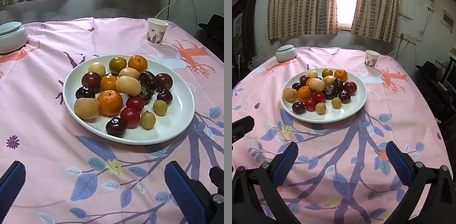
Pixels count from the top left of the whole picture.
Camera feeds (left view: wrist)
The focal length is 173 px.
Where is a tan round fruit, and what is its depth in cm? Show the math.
Location: (86, 109)
Endpoints: (73, 108), (99, 110)
Size in pixels = sqrt((99 - 73)^2 + (110 - 108)^2) = 26 px
True size: about 4.1 cm
Distance = focal length * true size / size in pixels = 173 * 4.1 / 26 = 27.3 cm
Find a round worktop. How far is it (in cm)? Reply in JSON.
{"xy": [27, 92], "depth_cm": 36.1}
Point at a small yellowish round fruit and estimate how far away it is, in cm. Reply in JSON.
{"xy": [148, 120], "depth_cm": 27.3}
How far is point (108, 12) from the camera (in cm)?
109.5
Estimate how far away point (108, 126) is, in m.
0.261
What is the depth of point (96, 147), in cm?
26.8
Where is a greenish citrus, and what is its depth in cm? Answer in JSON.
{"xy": [117, 64], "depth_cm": 37.0}
